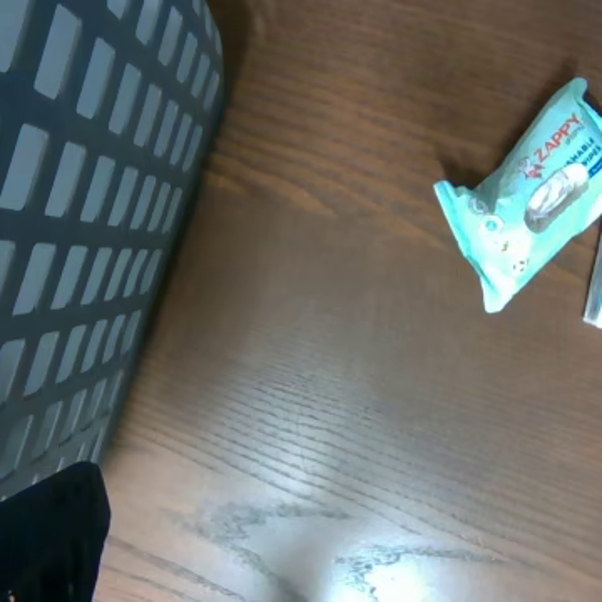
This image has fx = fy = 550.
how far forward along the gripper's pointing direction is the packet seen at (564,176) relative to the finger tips 228 mm
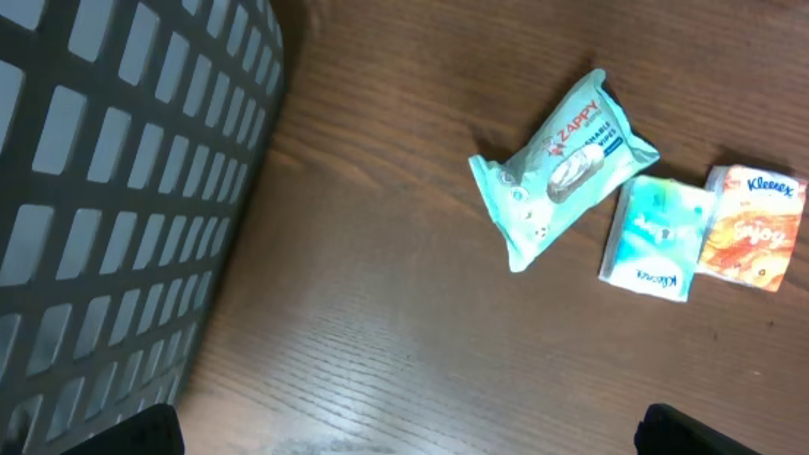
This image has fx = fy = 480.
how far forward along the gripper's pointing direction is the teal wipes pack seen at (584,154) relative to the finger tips 226 mm
